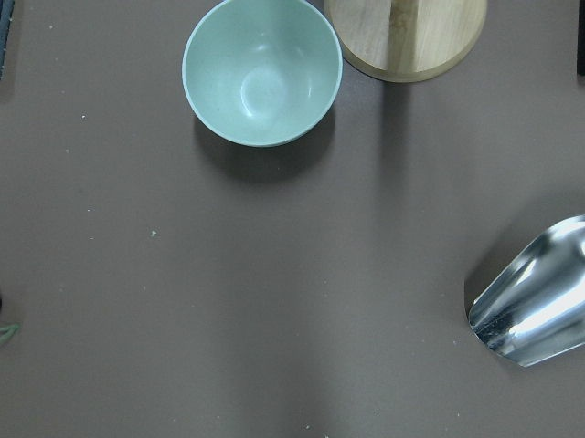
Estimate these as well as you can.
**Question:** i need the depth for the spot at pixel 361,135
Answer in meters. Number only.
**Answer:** 0.397

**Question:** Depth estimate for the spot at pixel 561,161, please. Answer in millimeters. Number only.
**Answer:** 382

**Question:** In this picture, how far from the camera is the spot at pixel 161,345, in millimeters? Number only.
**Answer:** 396

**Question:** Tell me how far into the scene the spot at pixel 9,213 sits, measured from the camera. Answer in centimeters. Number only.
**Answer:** 41.7

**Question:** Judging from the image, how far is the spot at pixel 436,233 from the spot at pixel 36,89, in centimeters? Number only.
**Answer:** 41.7

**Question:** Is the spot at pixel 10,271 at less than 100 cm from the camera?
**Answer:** yes

